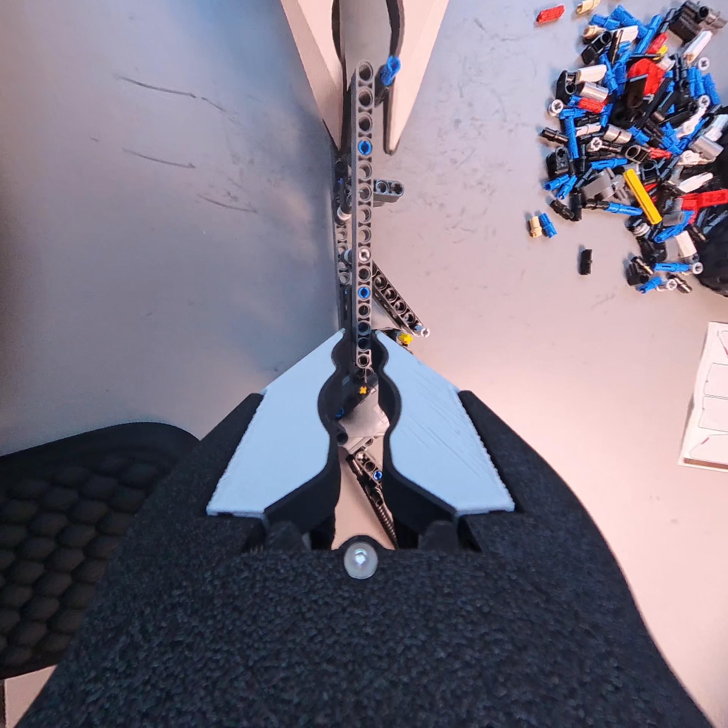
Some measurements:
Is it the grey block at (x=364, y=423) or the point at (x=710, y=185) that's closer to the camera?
The grey block at (x=364, y=423).
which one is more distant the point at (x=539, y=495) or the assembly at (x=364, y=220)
The assembly at (x=364, y=220).
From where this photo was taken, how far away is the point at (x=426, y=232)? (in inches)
7.6 in.
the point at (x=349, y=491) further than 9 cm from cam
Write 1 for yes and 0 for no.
1
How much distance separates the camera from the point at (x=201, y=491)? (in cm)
6.7 cm.
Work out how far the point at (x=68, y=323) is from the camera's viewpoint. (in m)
0.177 m.
